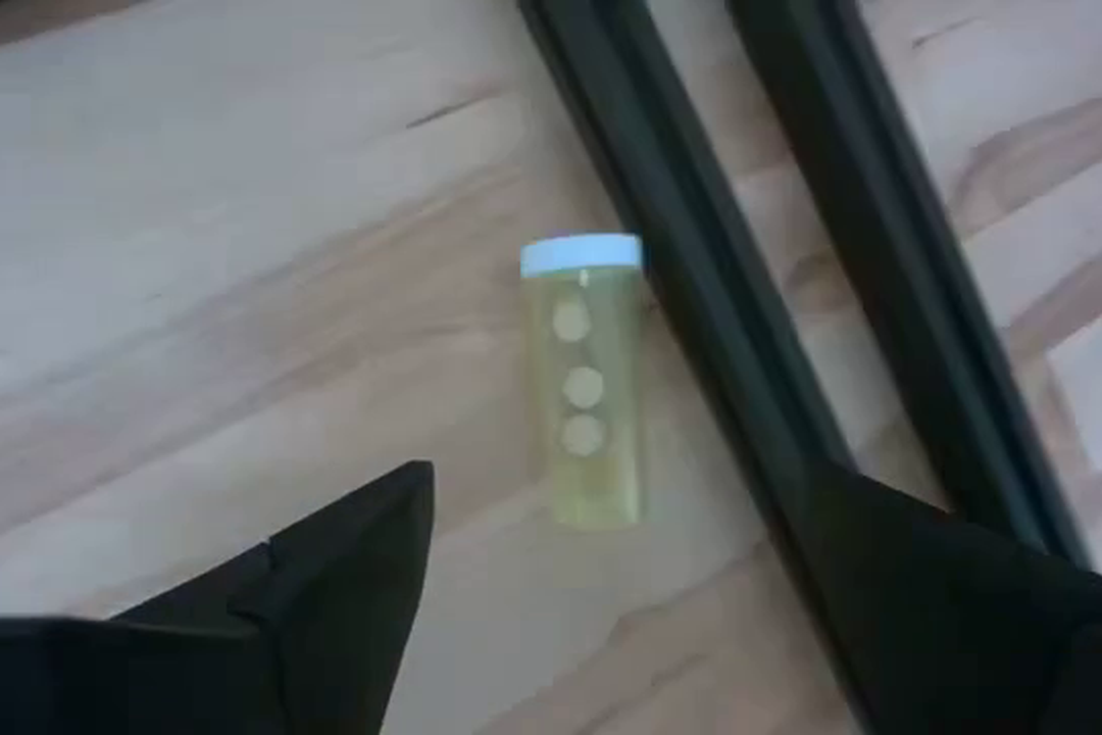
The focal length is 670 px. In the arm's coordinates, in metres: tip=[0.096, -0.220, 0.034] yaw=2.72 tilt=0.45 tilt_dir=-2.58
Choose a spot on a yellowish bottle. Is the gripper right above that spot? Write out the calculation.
Yellowish bottle: pixel (586, 382)
Where the gripper would land: (542, 448)
Gap right in the image ~ 0.011 m
Gap up in the image ~ 0.016 m
Image right, in the arm's axes = (cos(yaw), sin(yaw)) = (cos(2.72), sin(2.72)) = (-0.912, 0.409)
Image up, in the arm's axes = (-sin(yaw), cos(yaw)) = (-0.409, -0.912)
Move = gap right * image right + gap up * image up = 0.011 * (-0.912, 0.409) + 0.016 * (-0.409, -0.912) = (-0.017, -0.010) m
New position = tip + move = (0.096, -0.220) + (-0.017, -0.010) = (0.079, -0.230) m
Distance to move = sqrt((-0.017)**2 + (-0.010)**2) = 0.01972 m
Lined up (within 0.02 m)? 0.01972 < 0.02, so yes
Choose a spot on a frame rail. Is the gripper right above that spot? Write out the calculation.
Frame rail: pixel (686, 307)
Where the gripper would land: (542, 448)
Gap right in the image ~ 0.034 m
Gap up in the image ~ 0.035 m
Image right, in the arm's axes = (cos(yaw), sin(yaw)) = (cos(2.72), sin(2.72)) = (-0.912, 0.409)
Image up, in the arm's axes = (-sin(yaw), cos(yaw)) = (-0.409, -0.912)
Move = gap right * image right + gap up * image up = 0.034 * (-0.912, 0.409) + 0.035 * (-0.409, -0.912) = (-0.045, -0.018) m
New position = tip + move = (0.096, -0.220) + (-0.045, -0.018) = (0.051, -0.238) m
Distance to move = sqrt((-0.045)**2 + (-0.018)**2) = 0.048 m
Lined up (within 0.02 m)? 0.048 >= 0.02, so no
